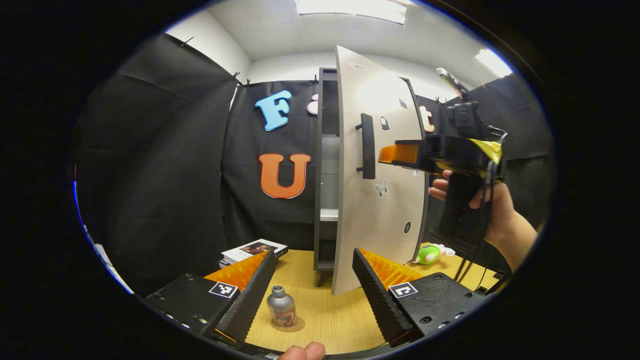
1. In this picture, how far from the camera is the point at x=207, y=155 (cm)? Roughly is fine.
The point at x=207, y=155 sits about 74 cm away.
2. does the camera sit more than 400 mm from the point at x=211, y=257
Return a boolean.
true
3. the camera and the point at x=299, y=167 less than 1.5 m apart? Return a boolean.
true
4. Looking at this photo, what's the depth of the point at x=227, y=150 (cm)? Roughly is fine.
Close to 86 cm.
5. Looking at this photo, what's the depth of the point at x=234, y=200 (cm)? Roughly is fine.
Roughly 88 cm.
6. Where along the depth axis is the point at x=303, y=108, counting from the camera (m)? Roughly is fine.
0.97 m, roughly.
